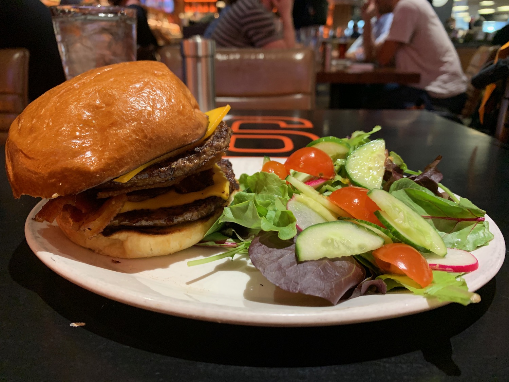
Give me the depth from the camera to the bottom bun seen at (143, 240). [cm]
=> 28.3 centimetres
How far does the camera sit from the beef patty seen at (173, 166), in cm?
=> 27.9 centimetres
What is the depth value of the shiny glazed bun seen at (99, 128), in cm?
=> 26.0 centimetres
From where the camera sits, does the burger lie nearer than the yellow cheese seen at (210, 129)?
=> yes
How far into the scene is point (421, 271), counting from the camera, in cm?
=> 23.1 centimetres
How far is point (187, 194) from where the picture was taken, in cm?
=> 30.7 centimetres
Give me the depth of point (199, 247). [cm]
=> 30.5 centimetres
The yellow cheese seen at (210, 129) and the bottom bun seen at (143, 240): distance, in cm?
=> 8.3 centimetres
